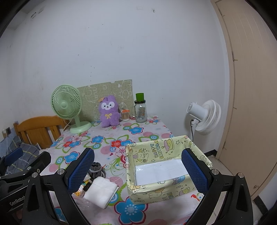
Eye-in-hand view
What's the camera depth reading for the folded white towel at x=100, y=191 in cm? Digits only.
22.7

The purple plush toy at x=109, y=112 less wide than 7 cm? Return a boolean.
false

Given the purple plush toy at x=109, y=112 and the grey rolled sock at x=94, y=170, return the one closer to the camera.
grey rolled sock

